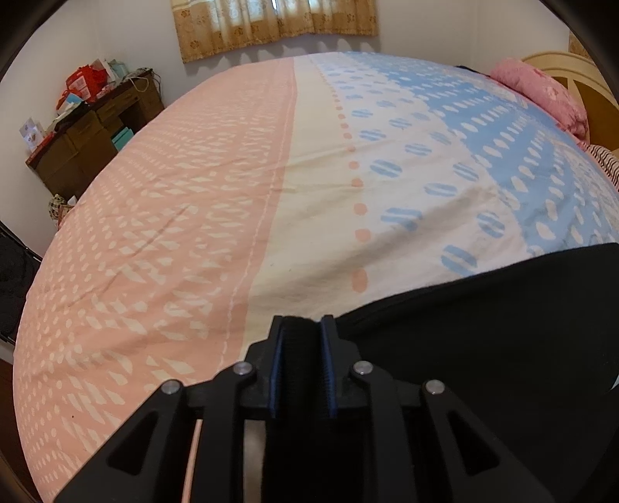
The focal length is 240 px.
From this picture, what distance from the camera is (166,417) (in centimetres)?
5.1

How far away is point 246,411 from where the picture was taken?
62mm

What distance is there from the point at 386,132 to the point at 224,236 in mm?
218

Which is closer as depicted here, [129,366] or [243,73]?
[129,366]

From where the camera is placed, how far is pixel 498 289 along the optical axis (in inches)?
4.55

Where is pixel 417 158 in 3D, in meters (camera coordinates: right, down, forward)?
(0.117, -0.108, 0.203)

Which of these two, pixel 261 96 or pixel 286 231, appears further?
pixel 261 96

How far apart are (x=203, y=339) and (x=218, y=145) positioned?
240 mm

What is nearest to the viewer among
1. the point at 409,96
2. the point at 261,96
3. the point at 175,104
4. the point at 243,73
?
the point at 409,96

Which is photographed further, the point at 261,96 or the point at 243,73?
the point at 243,73

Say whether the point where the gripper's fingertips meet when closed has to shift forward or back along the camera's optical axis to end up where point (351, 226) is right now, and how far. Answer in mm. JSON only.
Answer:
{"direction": "forward", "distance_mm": 30}

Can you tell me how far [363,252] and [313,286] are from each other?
40 millimetres

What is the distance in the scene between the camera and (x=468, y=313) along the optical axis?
0.367ft

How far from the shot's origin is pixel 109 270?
155mm

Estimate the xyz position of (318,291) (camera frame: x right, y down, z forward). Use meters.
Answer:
(0.010, 0.016, 0.136)

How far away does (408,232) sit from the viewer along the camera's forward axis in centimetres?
15.3

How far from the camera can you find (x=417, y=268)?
137mm

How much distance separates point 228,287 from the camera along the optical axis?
141 millimetres

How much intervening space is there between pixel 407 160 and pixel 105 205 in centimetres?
35.6

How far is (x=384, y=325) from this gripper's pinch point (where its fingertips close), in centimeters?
4.6

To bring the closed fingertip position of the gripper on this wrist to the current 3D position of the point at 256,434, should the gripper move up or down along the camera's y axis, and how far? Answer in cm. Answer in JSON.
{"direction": "down", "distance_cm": 4.7}

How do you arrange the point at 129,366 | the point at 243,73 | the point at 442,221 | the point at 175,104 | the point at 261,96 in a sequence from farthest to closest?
the point at 243,73
the point at 175,104
the point at 261,96
the point at 442,221
the point at 129,366

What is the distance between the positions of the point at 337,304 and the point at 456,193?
0.492 ft

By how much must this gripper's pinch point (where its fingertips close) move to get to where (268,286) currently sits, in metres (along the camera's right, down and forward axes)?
(-0.020, -0.021, 0.009)

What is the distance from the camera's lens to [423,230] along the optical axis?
0.499ft

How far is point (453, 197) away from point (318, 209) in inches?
4.69

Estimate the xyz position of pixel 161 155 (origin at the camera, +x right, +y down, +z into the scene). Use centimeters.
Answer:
(-20.3, -15.7, 27.4)
